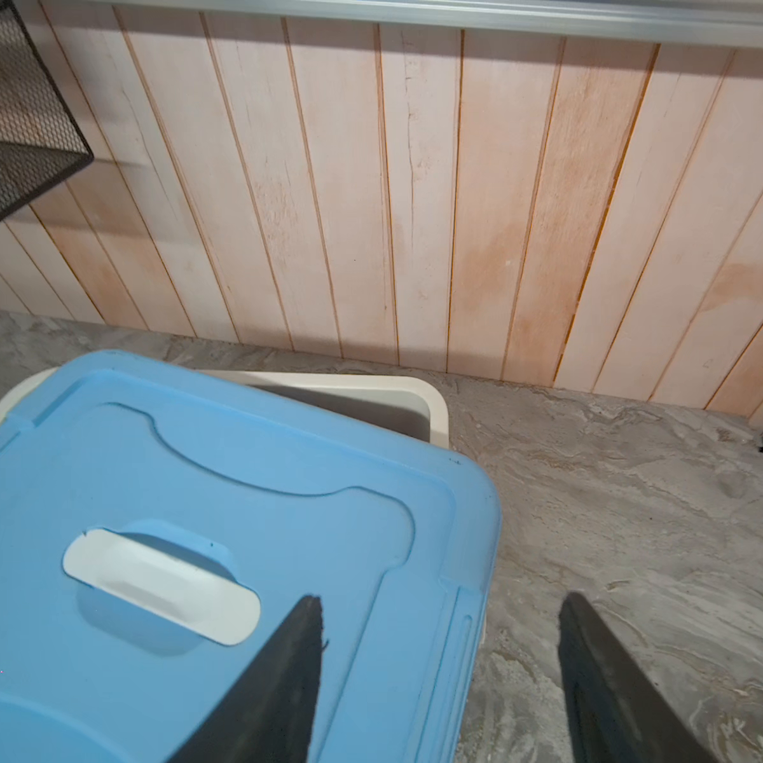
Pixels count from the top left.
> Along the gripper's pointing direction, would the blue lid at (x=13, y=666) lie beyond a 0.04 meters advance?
yes
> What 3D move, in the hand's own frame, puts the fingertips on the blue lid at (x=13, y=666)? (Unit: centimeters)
left 20.4 centimeters; down 12.3 centimeters; forward 6.4 centimeters
